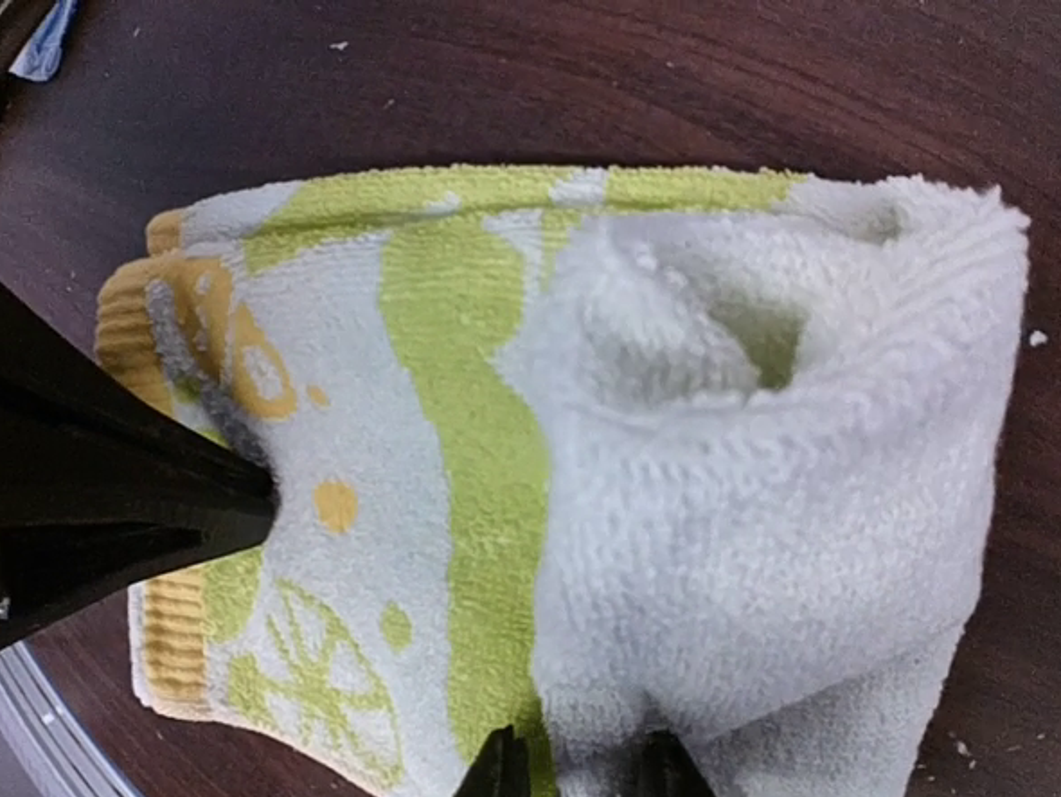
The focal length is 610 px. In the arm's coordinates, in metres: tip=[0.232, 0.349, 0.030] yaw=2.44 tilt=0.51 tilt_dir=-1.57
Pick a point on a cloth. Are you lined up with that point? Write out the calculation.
Cloth: pixel (628, 445)
Spot straight below the gripper: (581, 754)
Offset right in the picture: about 0.012 m
Offset up in the picture: about 0.053 m
Picture right, in the arm's axes = (cos(yaw), sin(yaw)) = (cos(2.44), sin(2.44)) = (-0.764, 0.645)
Picture up, in the arm's axes = (-sin(yaw), cos(yaw)) = (-0.645, -0.764)
Move = offset right * picture right + offset up * picture up = 0.012 * (-0.764, 0.645) + 0.053 * (-0.645, -0.764) = (-0.043, -0.033) m
New position = tip + move = (0.232, 0.349) + (-0.043, -0.033) = (0.189, 0.316) m
Length of the move = sqrt((-0.043)^2 + (-0.033)^2) = 0.054 m
Lined up (within 0.02 m)? 0.054 >= 0.02, so no
